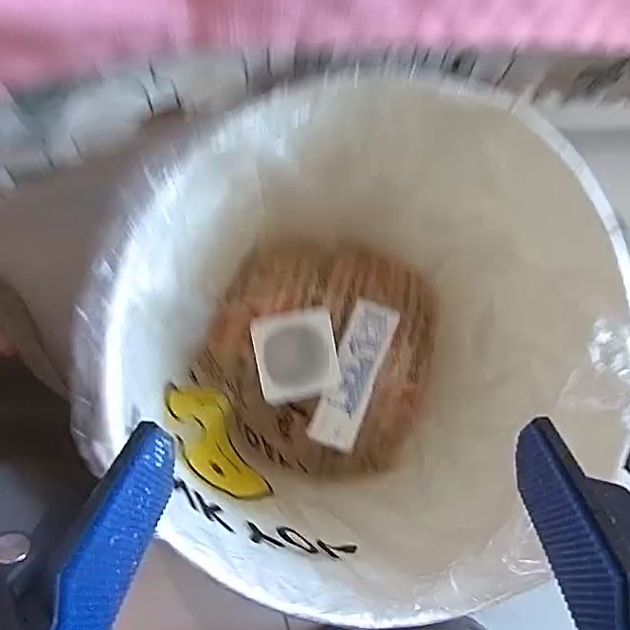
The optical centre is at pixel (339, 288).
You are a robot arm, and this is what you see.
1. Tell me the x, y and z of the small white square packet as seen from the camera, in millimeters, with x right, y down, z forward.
(-45, 55, 446)
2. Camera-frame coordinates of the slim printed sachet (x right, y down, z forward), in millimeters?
(6, 75, 458)
